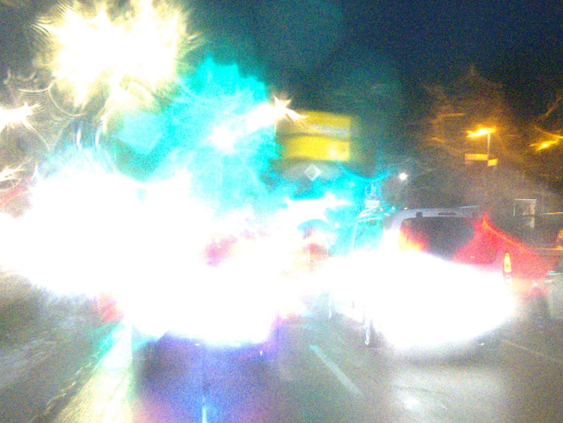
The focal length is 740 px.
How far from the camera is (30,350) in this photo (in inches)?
310

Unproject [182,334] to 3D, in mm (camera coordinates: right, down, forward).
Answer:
(-1054, 1254, 7805)

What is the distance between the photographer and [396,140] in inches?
1140

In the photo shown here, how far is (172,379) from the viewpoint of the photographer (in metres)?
7.63

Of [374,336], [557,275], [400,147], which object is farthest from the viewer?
[400,147]

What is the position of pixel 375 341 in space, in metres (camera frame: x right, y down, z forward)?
(1.13, 1.50, 8.94)

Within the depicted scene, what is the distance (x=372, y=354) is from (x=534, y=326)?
6.51ft

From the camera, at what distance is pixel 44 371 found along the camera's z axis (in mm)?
6987

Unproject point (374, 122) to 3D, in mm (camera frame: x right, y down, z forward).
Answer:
(4108, -3747, 32966)

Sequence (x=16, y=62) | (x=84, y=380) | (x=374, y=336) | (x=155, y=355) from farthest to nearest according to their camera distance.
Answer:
(x=374, y=336), (x=155, y=355), (x=84, y=380), (x=16, y=62)

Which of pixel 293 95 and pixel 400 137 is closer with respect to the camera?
pixel 400 137

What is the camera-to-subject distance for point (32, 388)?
6.39 m

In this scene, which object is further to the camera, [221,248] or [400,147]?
[400,147]

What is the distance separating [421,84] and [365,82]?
4453mm

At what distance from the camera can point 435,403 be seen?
29.0ft

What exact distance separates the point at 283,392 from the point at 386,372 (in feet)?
4.98

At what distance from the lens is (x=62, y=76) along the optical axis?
625cm

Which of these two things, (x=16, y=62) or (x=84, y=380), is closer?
(x=16, y=62)

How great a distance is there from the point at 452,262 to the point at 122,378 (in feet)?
13.5

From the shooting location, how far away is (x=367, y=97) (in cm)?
3282

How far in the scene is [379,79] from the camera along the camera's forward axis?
32.8 metres

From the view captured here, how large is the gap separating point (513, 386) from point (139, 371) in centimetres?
446

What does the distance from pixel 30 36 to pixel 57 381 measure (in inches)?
119
